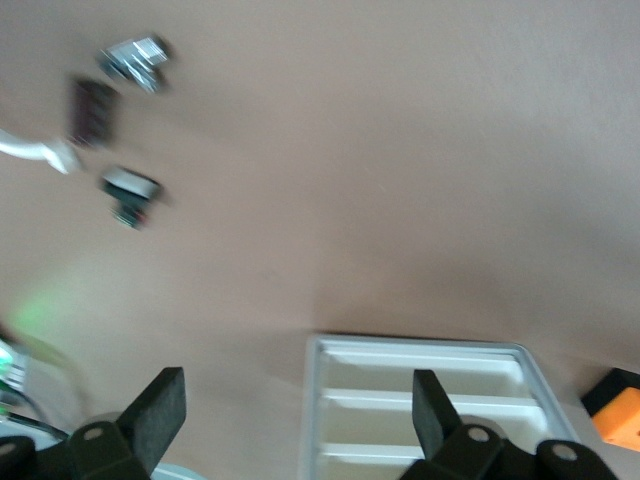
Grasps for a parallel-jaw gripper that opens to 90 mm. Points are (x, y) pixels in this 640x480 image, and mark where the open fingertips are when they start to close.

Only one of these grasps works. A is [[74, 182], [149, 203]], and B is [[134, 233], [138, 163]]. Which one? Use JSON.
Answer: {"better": "B", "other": "finger_hits_object"}

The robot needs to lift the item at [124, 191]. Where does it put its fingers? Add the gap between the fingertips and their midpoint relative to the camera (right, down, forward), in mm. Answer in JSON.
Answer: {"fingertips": [[96, 181], [172, 198]], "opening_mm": 83, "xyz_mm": [-206, -59, 420]}

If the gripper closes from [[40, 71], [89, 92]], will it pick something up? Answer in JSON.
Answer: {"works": false, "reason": "finger_hits_object"}

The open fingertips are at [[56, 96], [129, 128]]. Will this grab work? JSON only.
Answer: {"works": true}

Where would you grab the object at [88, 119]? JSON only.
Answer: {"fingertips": [[69, 105], [116, 123]]}

